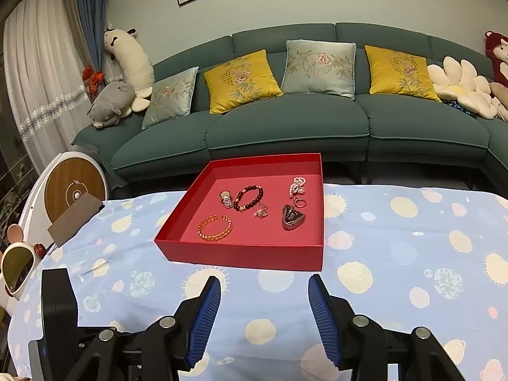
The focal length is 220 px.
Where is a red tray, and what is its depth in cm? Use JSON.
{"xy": [273, 250], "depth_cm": 25.4}
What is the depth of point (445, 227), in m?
0.26
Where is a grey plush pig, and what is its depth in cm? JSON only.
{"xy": [111, 105], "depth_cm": 97.3}
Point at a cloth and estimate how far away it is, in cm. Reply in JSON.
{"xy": [260, 355], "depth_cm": 20.2}
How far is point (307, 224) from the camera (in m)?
0.33
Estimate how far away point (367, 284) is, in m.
0.24
